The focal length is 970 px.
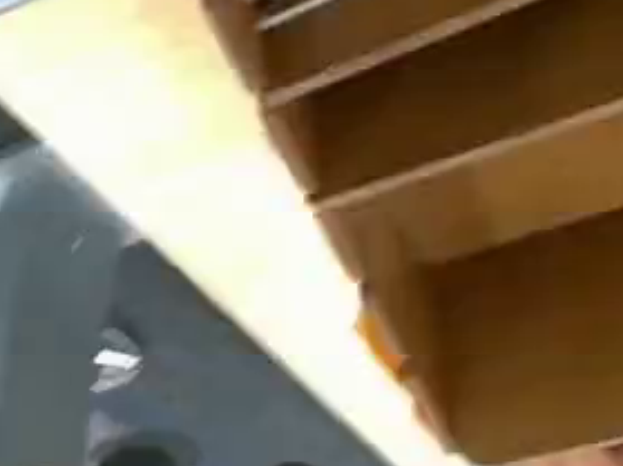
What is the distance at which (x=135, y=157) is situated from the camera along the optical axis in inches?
13.52

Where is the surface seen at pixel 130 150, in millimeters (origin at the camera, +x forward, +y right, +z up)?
(340, -64, 29)

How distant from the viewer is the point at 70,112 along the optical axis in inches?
12.73

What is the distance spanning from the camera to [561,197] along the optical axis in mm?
256

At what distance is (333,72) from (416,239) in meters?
0.085

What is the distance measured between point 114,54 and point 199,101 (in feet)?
0.111

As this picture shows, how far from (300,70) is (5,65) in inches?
5.74

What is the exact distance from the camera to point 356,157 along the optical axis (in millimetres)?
210

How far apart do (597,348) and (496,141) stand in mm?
71

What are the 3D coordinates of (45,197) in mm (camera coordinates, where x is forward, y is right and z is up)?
(1425, -397, 53)

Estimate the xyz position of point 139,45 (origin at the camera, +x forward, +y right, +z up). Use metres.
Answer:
(0.303, -0.054, 0.058)

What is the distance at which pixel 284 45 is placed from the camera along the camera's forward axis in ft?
0.657

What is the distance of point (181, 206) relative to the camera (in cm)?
36.7

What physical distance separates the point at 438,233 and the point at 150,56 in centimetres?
11.0

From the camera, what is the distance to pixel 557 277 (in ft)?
0.836

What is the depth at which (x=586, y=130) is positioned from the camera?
24.3 cm

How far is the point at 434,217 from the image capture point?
0.262m
